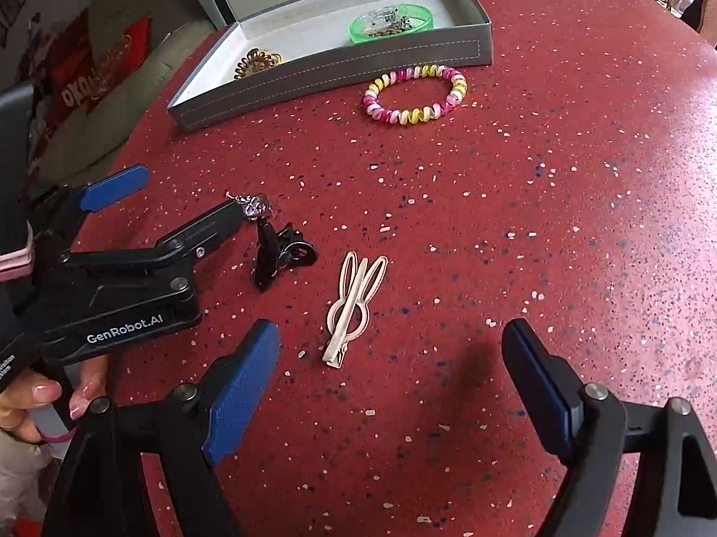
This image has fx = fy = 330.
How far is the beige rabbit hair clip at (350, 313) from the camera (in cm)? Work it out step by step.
Actual size: about 5.4 cm
Edges: (334, 368), (367, 258)
Apparent size = sqrt((367 - 334)^2 + (368 - 258)^2) = 115 px
Distance = focal length * actual size / apparent size = 330 * 5.4 / 115 = 15.5 cm
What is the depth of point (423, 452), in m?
0.11
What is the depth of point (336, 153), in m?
0.21
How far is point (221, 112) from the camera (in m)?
0.26
